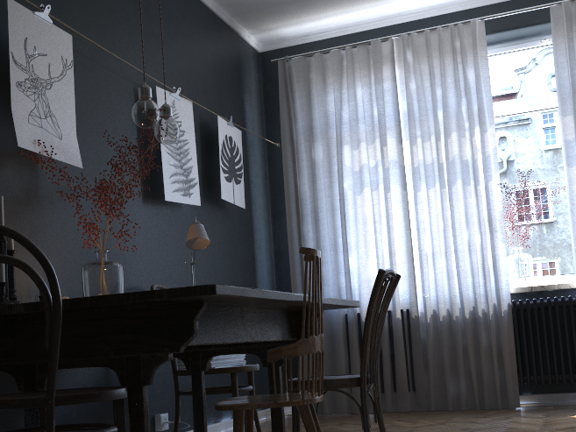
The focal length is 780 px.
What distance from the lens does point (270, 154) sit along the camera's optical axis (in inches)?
250

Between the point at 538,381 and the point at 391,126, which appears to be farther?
the point at 391,126

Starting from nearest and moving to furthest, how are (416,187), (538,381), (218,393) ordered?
(218,393)
(538,381)
(416,187)

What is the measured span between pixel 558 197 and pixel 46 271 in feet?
15.0

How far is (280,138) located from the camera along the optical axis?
6.34 meters

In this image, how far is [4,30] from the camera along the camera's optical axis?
3392mm

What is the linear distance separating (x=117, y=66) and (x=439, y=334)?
114 inches

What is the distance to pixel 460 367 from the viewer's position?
17.8 feet

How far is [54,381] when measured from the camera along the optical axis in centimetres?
204

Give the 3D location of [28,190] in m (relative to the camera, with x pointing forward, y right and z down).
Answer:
(3.39, -1.13, -0.11)

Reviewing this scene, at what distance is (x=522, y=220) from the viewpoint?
5.64 metres

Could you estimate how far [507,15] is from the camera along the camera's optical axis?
18.6 ft

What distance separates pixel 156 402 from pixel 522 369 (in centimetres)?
261

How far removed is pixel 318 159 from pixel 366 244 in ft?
2.53

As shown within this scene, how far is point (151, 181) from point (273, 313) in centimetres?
156

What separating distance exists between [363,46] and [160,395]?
316cm

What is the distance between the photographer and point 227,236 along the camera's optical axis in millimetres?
5404

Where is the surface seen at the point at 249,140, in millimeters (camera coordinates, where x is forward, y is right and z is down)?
(6039, -298, -578)

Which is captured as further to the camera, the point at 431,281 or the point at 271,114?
the point at 271,114

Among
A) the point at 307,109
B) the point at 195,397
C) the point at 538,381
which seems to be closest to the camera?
the point at 195,397

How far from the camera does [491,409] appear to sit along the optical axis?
534 cm

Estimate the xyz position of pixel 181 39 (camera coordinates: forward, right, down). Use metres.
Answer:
(5.10, -0.69, -1.14)
